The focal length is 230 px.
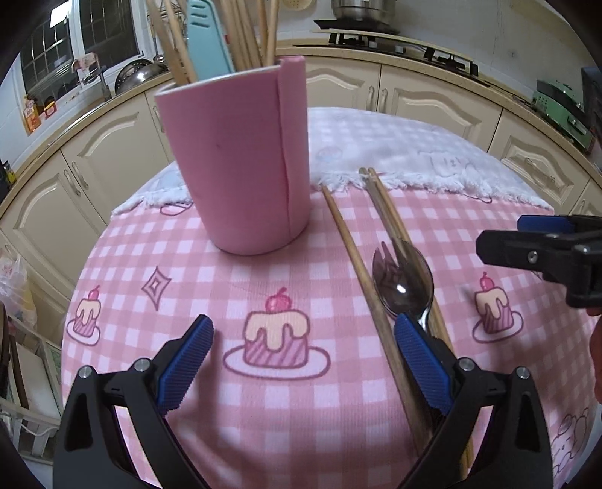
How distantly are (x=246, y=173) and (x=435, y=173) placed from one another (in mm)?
194

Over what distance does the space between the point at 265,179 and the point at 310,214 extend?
66mm

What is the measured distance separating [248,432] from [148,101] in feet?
3.69

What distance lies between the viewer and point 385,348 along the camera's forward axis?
108mm

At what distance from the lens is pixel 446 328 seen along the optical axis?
0.11m

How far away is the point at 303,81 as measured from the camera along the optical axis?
9.0 cm

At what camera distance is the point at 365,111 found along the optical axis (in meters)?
0.30

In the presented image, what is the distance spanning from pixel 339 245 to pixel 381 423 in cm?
11.1

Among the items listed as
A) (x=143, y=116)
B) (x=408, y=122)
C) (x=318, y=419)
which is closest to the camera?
(x=318, y=419)

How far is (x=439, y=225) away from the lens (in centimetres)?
16.0

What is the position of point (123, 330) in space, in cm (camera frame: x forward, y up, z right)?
(11.4, -5.3, -12.1)

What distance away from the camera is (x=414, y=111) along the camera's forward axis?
58.6cm

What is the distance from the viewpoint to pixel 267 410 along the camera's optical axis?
0.09 meters

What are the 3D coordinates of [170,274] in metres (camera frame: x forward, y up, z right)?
(0.142, -0.016, -0.092)

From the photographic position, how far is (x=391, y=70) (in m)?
0.53

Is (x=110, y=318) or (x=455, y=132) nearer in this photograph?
(x=110, y=318)

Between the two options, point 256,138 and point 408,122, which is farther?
point 408,122

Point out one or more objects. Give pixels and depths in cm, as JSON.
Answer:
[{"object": "white cloth", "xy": [414, 150], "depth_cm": 22.7}, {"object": "pink checked tablecloth", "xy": [285, 406], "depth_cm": 9.4}, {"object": "metal spoon", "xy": [405, 289], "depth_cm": 11.9}, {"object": "fork", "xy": [387, 252], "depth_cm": 13.9}, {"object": "pink cup", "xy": [240, 161], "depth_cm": 9.7}]
